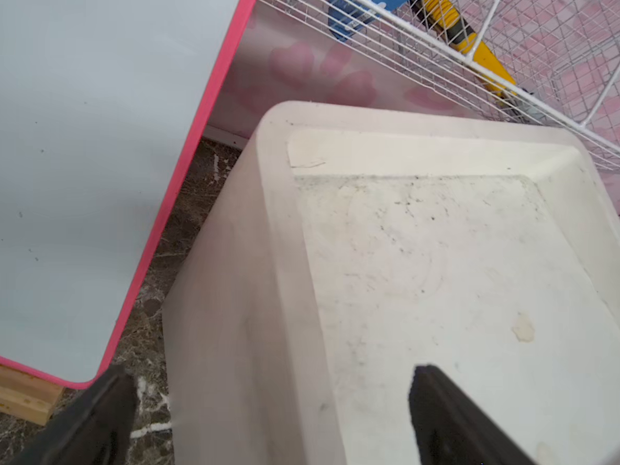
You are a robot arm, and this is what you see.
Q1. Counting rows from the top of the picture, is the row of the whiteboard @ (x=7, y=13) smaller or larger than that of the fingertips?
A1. smaller

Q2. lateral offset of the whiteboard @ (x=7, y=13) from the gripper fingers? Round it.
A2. 11 centimeters left

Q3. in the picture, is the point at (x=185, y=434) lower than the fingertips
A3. yes

